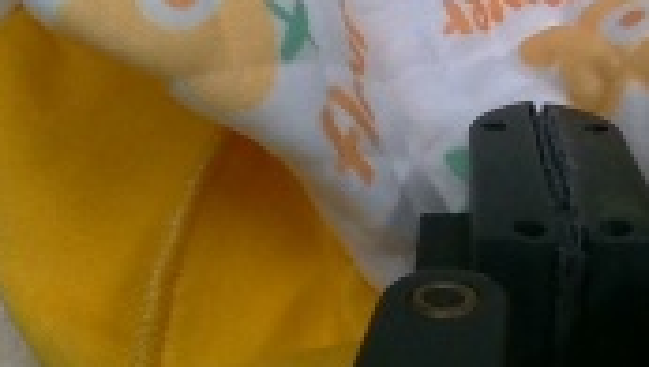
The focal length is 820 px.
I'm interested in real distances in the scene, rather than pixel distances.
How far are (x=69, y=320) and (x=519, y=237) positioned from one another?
0.168ft

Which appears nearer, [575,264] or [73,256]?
[575,264]

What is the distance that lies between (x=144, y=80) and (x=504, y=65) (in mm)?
46

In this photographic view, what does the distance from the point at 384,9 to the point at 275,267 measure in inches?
1.47

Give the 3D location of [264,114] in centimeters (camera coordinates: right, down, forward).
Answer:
(-0.6, -0.7, 8.8)

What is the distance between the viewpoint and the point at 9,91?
0.339 feet

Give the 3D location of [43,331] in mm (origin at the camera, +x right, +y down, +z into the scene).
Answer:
(-31, 16, 99)

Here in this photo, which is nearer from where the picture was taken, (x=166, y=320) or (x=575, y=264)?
(x=575, y=264)

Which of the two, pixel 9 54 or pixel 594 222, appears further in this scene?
pixel 9 54

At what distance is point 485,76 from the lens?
106 millimetres

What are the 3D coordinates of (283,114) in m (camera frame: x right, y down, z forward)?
(-0.004, -0.007, 0.088)

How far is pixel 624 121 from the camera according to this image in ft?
0.315

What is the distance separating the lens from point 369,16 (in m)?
0.109

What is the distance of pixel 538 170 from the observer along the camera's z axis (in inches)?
3.40

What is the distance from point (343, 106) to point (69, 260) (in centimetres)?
3.6

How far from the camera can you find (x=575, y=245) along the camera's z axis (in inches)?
3.04

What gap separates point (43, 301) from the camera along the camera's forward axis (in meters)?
0.098

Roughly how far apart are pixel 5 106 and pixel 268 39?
3.5 cm

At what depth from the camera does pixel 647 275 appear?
7.4 cm

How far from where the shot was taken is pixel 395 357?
0.064 m
